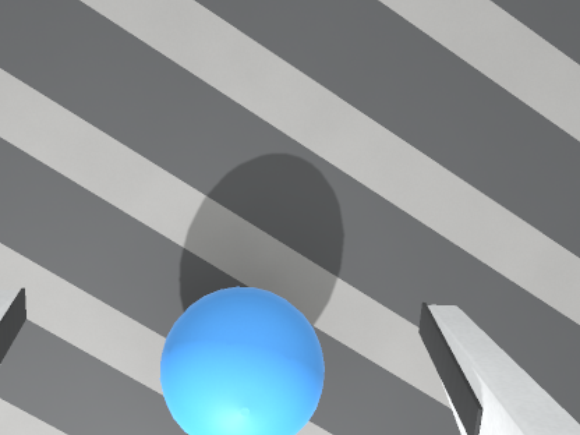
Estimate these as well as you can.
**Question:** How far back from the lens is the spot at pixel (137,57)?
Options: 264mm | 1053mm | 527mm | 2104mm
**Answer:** 264mm

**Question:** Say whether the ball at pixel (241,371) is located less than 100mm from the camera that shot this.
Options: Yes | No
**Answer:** No

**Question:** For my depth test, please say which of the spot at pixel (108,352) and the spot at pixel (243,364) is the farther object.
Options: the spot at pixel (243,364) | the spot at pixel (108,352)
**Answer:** the spot at pixel (108,352)

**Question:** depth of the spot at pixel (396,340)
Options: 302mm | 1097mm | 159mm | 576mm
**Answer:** 302mm

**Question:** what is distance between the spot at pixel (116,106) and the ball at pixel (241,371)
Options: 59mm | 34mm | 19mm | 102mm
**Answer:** 102mm

